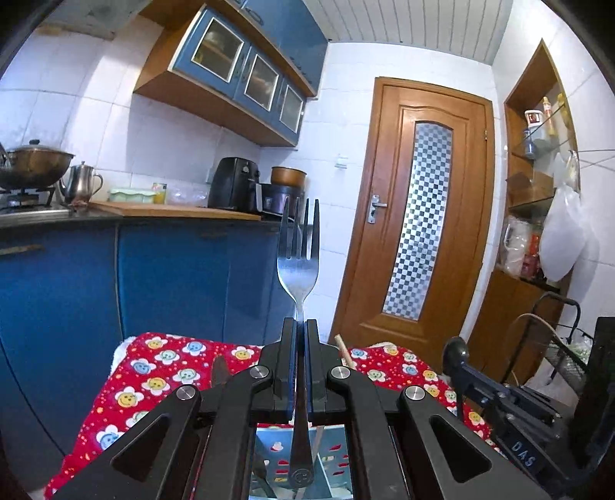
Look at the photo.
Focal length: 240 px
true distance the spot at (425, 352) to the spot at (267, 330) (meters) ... 1.050
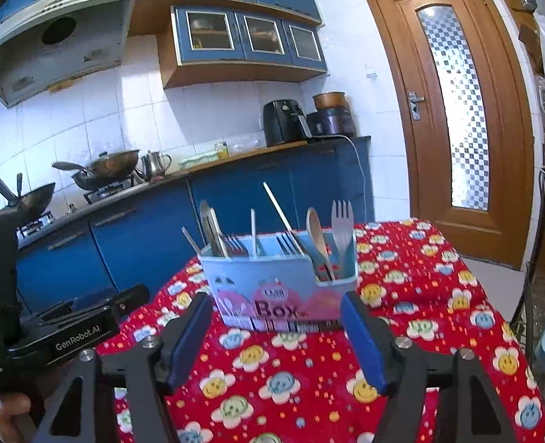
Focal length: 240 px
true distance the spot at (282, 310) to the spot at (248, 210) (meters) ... 0.723
